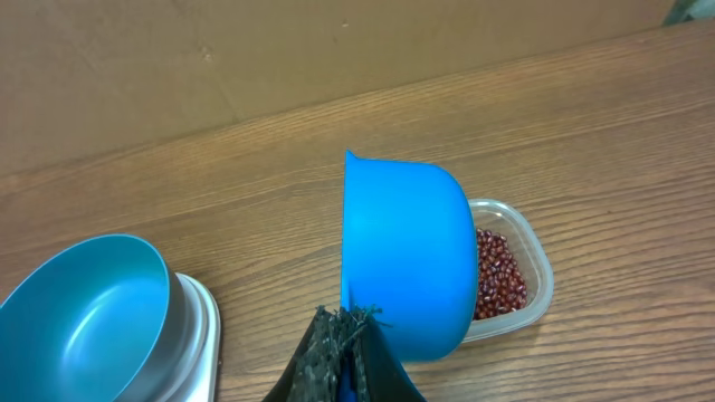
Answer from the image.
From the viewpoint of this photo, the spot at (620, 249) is 355 millimeters away.
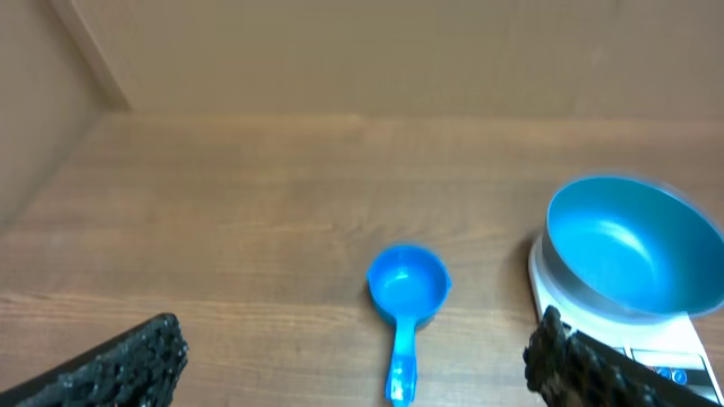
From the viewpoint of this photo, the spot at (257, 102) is 669 millimeters away.
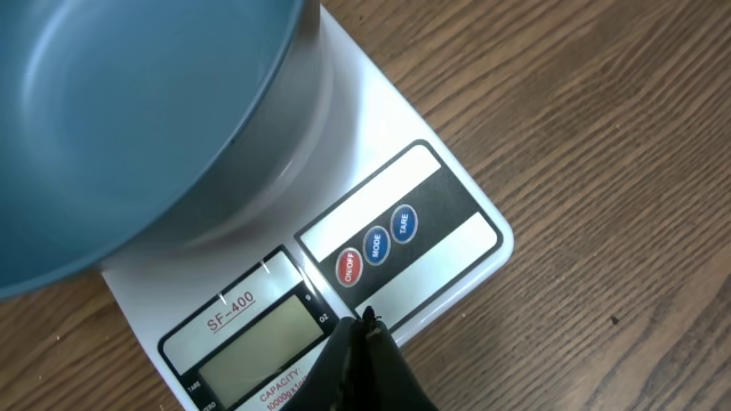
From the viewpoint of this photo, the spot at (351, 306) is 151 millimeters away.
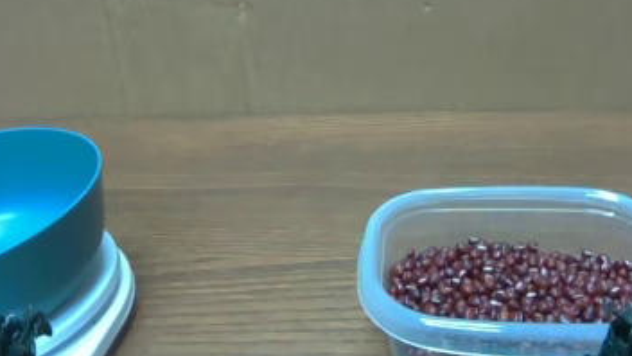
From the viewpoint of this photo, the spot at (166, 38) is 619 millimeters away.
